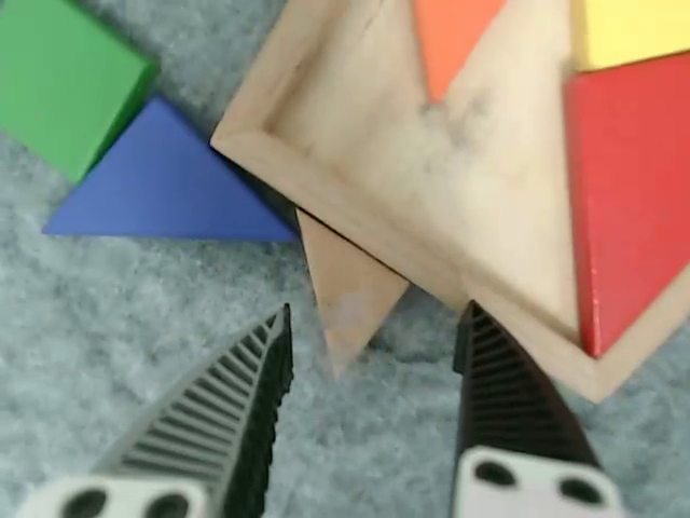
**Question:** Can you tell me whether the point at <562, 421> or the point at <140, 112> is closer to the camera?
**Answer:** the point at <562, 421>

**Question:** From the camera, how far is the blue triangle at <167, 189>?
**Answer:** 12.3cm

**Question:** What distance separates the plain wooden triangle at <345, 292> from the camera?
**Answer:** 12.8cm

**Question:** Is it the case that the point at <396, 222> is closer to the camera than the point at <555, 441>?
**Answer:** no

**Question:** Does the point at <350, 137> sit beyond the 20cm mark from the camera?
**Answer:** no

